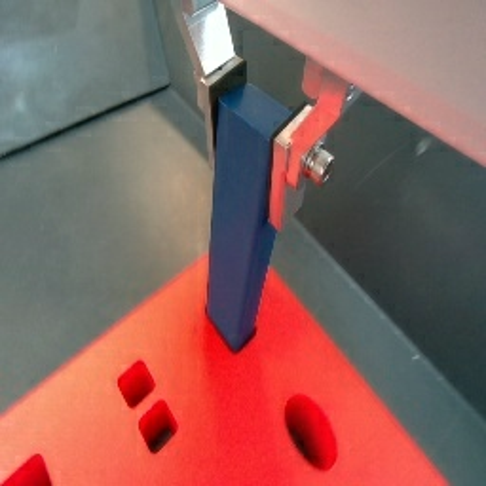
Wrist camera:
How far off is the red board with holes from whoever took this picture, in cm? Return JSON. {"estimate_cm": 18.3}
